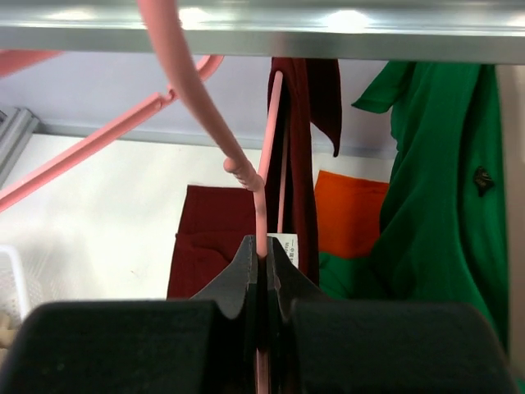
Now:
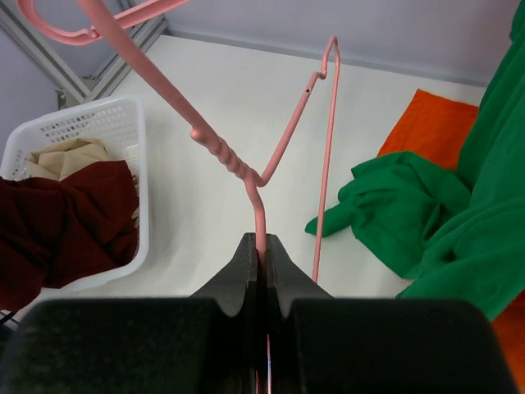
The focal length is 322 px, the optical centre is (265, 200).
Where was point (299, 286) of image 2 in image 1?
on the gripper
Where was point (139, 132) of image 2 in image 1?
[19, 298]
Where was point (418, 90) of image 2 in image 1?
[320, 171]
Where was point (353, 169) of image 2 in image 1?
hidden
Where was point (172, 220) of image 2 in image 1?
hidden
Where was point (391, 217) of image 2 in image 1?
hidden
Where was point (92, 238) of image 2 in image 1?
out of view
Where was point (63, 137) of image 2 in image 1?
out of view
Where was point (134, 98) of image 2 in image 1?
[6, 250]
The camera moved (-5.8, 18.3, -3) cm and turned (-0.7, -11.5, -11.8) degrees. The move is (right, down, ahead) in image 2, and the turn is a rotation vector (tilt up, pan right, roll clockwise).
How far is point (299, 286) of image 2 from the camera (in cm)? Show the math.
In image 1: it moves with the camera, so can't triangulate
Estimated depth ≈ 8.7 cm
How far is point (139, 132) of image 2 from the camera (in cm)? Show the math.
In image 1: (19, 298)
Lens distortion: small
Corrected for the turn = (19, 298) rotated by (0.7, 11.5, 11.8) degrees = (97, 242)
Parallax in y = 242 - 132 = 110 px
Pixels from centre = 242 - 200 = 42 px
Depth = (focal length * move down - pixels from centre * move ahead) / parallax = (322 * 18.3 - 42 * (-3)) / 110 = (5892.6 - (-126)) / 110 = 6018.6 / 110 = 54.7 cm
